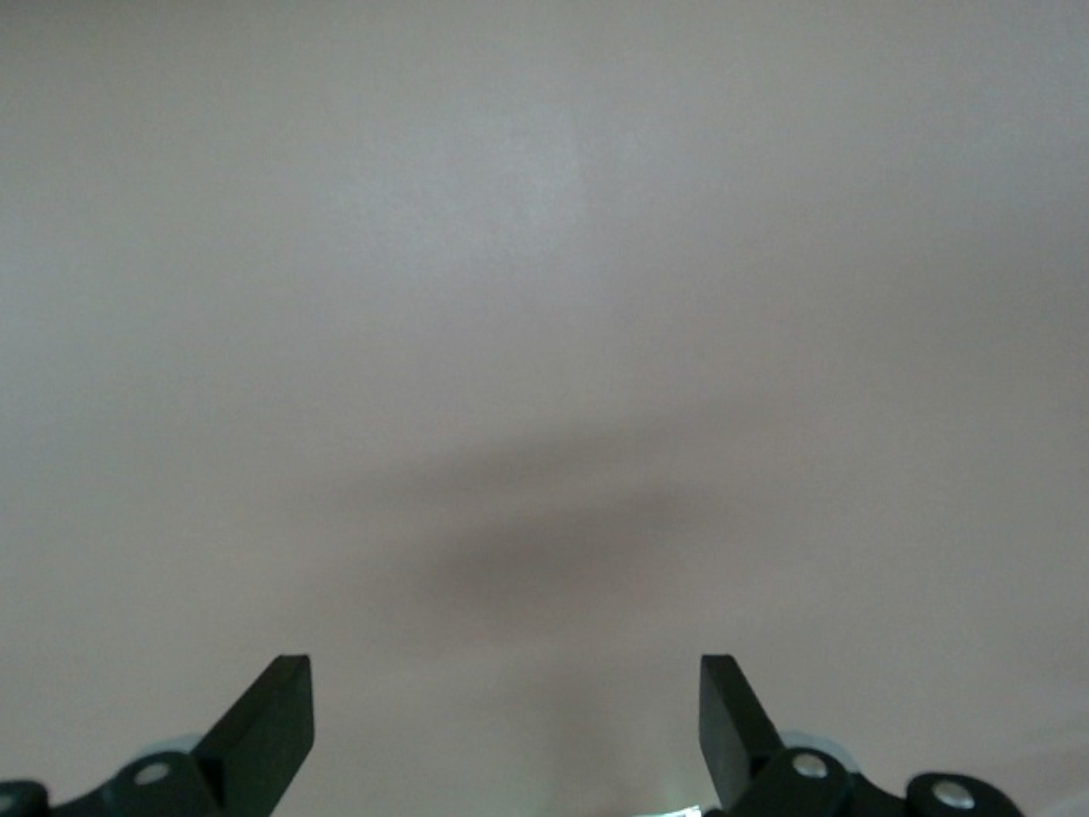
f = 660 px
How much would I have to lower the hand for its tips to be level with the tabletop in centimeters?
42.5 centimetres
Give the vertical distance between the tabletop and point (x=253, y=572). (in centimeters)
0.0 centimetres
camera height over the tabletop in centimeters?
57.4 centimetres
